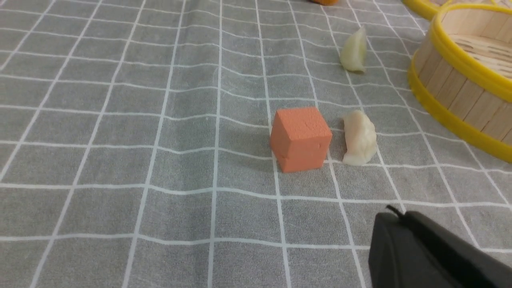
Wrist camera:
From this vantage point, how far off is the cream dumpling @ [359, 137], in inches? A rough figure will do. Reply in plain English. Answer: Seen from the camera, the cream dumpling @ [359, 137] lies at a depth of 12 in.
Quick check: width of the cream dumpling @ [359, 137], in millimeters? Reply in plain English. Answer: To grasp the cream dumpling @ [359, 137], the gripper must open about 27 mm.
